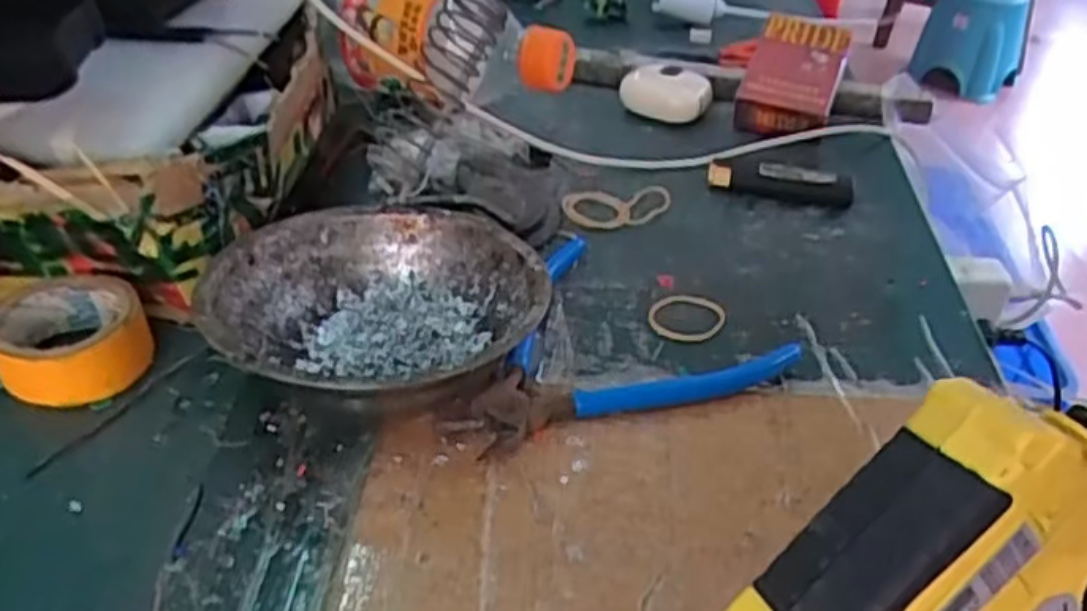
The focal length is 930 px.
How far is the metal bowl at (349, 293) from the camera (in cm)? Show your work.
Endpoints: (191, 301), (551, 299)
Actual span ≈ 14.2 cm
Span in the image = √((551 − 191)² + (301 − 299)²) = 360 px
Depth = focal length × actual span ÷ span in the image = 930 × 14.2 ÷ 360 = 36.7 cm
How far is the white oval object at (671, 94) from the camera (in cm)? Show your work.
Endpoints: (620, 82), (710, 103)
Actual span ≈ 5.8 cm
Span in the image = √((710 − 620)² + (103 − 82)²) = 92 px
Depth = focal length × actual span ÷ span in the image = 930 × 5.8 ÷ 92 = 58.6 cm
